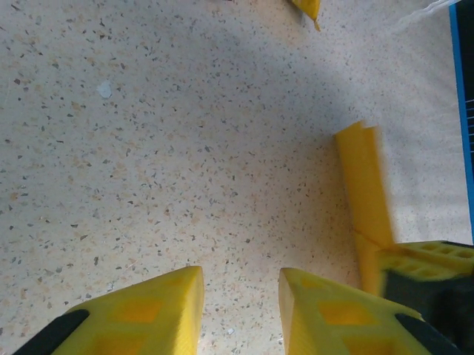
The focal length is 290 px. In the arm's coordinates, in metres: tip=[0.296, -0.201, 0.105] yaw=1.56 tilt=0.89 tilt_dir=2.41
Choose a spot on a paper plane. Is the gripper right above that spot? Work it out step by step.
Paper plane: at (363, 186)
Spot straight below the gripper: (138, 255)
Error right in the image ≈ 0.203 m
Error up in the image ≈ 0.052 m
Image right, in the arm's axes = (cos(yaw), sin(yaw)) = (cos(1.56), sin(1.56)) = (0.011, 1.000)
Image up, in the arm's axes = (-sin(yaw), cos(yaw)) = (-1.000, 0.011)
Move = error right · image right + error up · image up = 0.203 · (0.011, 1.000) + 0.052 · (-1.000, 0.011) = (-0.050, 0.204) m
Goal = tip + move = (0.296, -0.201) + (-0.050, 0.204) = (0.246, 0.003) m
Length of the move = √((-0.050)² + 0.204²) = 0.210 m
Lined up (within 0.02 m)? 0.210 ≥ 0.02, so no
